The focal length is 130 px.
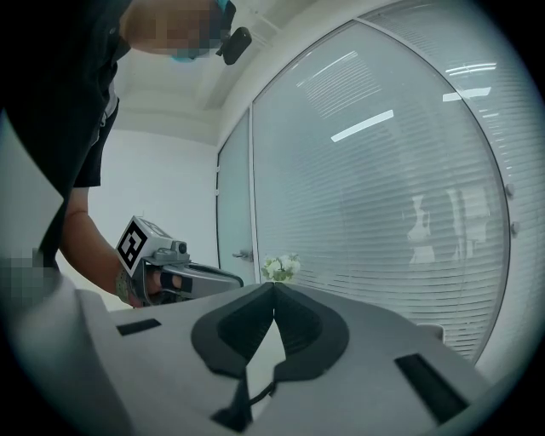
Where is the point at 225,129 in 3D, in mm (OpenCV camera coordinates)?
(-647, -1199, 1465)

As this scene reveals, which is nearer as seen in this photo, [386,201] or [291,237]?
[386,201]

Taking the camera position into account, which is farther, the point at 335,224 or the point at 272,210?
the point at 272,210

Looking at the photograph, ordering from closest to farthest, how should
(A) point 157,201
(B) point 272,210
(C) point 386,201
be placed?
(C) point 386,201 < (B) point 272,210 < (A) point 157,201

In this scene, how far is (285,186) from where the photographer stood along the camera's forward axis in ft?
2.135

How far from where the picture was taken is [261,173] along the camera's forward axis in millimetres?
811

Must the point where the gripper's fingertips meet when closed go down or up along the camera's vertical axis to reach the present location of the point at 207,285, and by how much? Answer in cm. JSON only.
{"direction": "down", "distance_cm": 3.0}

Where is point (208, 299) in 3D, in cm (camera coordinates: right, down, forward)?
(-4.1, 5.1, 6.9)

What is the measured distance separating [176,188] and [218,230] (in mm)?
735

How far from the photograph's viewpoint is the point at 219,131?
1.722 meters

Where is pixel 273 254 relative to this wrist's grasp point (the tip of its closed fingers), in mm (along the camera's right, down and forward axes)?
(9, 146, 605)

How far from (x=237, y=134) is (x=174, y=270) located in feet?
4.729

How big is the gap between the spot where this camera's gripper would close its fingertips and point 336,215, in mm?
425

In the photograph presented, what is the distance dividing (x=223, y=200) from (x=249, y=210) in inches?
25.05

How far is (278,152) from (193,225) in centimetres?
130.7

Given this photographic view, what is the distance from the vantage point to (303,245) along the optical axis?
22.20 inches

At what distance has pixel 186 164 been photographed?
1425 millimetres

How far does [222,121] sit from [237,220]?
169.9 centimetres

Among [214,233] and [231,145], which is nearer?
[231,145]

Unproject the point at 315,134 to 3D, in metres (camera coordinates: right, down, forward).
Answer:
(0.190, -0.384, 0.504)

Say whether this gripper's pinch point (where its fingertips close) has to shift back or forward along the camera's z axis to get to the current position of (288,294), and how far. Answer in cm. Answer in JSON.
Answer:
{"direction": "back", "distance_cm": 2.2}

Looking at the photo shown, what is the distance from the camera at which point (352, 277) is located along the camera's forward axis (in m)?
0.393

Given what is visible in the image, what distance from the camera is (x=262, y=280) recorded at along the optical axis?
0.770 meters

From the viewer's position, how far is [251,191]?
869 mm

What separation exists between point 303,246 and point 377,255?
0.301 metres

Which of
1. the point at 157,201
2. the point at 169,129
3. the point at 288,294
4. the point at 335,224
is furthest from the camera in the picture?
the point at 169,129

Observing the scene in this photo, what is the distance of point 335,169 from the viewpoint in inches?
17.65
